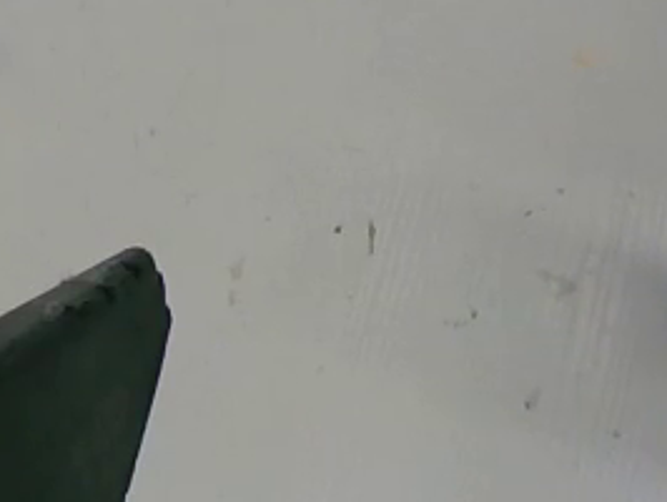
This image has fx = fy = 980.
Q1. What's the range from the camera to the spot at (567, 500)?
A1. It's about 38.6 centimeters away.

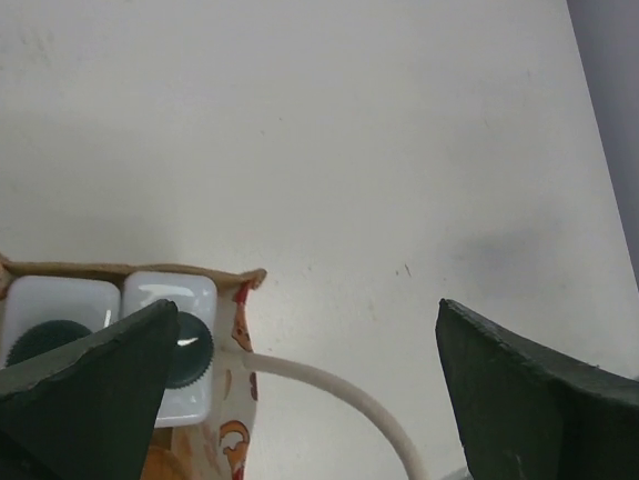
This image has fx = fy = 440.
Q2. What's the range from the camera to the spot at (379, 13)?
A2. It's about 55.2 centimeters away.

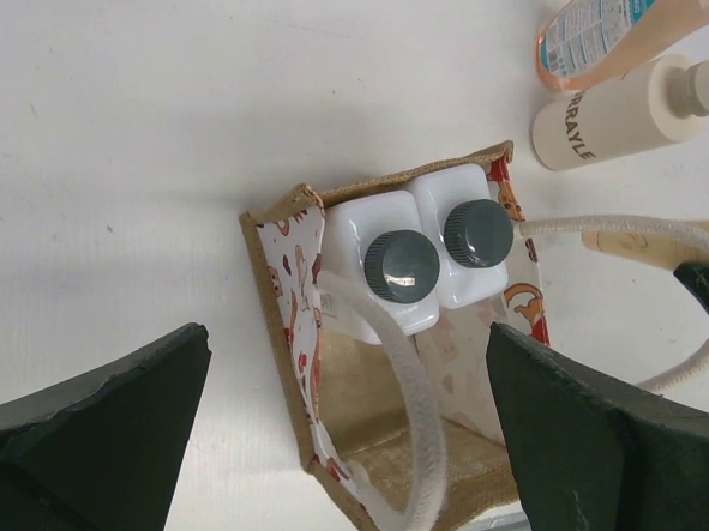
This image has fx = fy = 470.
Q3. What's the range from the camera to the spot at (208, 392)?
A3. It's about 35.8 centimeters away.

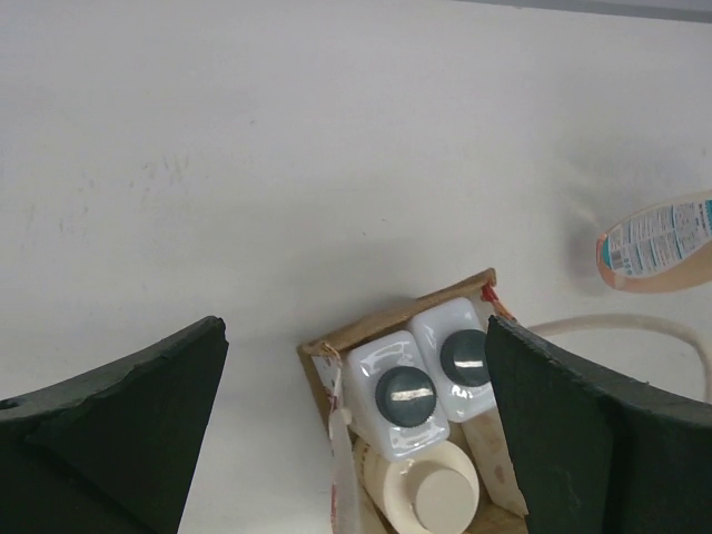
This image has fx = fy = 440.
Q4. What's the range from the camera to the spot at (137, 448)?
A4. It's about 9.0 centimeters away.

